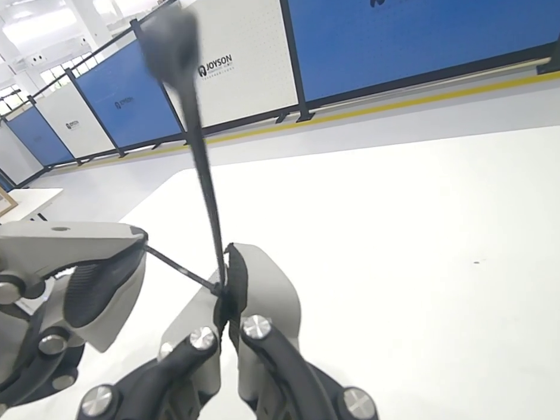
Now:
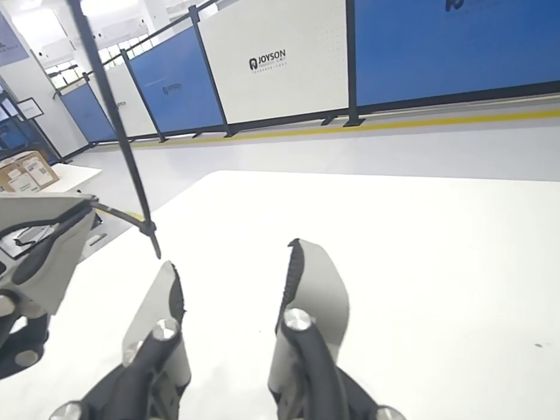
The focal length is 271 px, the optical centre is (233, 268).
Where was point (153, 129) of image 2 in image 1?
[110, 145]
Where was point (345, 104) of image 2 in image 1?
[294, 101]
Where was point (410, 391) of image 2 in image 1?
[380, 320]
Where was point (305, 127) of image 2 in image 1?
[261, 127]
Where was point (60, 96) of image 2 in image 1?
[6, 122]
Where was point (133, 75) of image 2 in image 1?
[82, 94]
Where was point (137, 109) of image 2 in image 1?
[91, 127]
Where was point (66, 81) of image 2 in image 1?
[10, 107]
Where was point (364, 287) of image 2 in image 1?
[331, 245]
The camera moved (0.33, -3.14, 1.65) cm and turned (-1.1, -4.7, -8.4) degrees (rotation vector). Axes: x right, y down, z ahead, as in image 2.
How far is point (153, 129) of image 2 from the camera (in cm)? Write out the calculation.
In image 1: (110, 145)
Lens distortion: small
Without the rotation = (110, 145) rotated by (1.1, 4.7, 8.4) degrees = (154, 128)
Shift in x = 154 - 153 = 1 px, too small to triangulate
Depth by eye ~ 359.9 cm
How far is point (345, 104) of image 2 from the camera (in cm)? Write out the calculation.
In image 1: (294, 101)
Lens distortion: small
Without the rotation = (294, 101) rotated by (1.1, 4.7, 8.4) degrees = (344, 102)
Shift in y = 102 - 104 = -2 px, too small to triangulate
Depth by eye ~ 212.2 cm
